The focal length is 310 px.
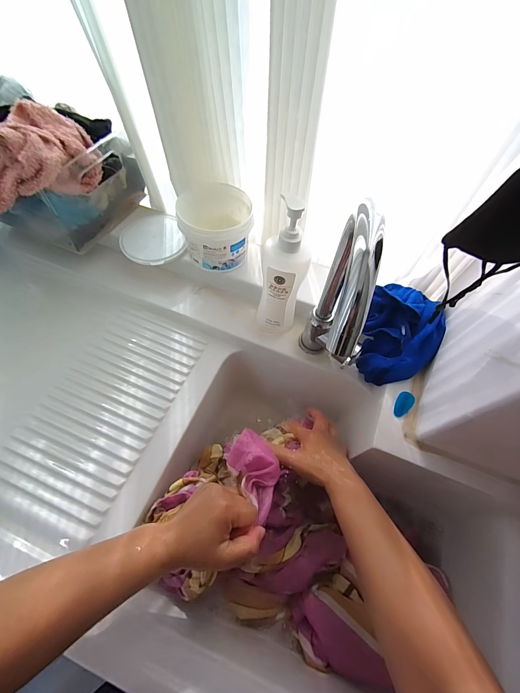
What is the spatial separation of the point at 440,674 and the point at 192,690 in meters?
0.241

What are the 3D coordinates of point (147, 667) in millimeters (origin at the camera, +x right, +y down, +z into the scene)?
(-116, 332, 317)

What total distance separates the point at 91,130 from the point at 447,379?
0.665 m

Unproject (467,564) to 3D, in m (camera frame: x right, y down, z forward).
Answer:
(0.289, 0.305, 0.427)

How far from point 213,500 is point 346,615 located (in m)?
0.244

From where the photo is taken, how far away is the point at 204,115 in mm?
424

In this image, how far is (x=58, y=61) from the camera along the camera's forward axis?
0.650 meters

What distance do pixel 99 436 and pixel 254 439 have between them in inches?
8.73

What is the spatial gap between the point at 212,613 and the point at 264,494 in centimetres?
18.2

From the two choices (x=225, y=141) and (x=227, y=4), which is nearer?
(x=227, y=4)

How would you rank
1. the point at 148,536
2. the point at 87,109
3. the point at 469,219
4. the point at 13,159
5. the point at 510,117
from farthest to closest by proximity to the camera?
1. the point at 87,109
2. the point at 13,159
3. the point at 510,117
4. the point at 148,536
5. the point at 469,219

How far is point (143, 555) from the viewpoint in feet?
0.961

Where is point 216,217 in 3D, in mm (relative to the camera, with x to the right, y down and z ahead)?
(-79, -237, 565)

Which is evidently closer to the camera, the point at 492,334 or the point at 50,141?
the point at 492,334

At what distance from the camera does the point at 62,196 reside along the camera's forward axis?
0.460 meters

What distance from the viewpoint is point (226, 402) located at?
562mm

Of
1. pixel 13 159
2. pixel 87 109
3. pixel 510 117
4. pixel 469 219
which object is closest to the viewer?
pixel 469 219

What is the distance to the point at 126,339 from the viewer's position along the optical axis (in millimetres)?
513

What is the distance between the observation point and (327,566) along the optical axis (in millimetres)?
428

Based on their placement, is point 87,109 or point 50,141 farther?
point 87,109

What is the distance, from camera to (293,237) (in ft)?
1.238

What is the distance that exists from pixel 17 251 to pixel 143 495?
1.679ft

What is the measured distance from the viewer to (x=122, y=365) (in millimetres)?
490
